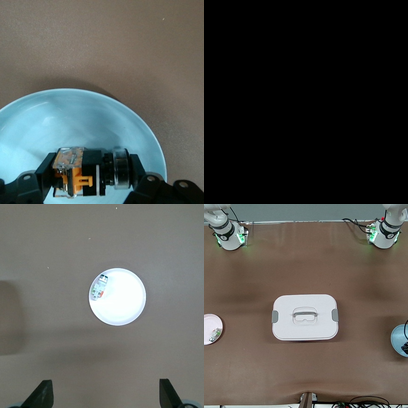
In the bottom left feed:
**Question:** distance camera the pink plate at (123, 304)
(in inches) Digits only.
**Answer:** 23.6

**Question:** Give me the in-plane correction for aiming the gripper at the pink plate at (123, 304). (in inches) Digits only. Use signs: + is right and down.
**Answer:** 1.3, -1.9

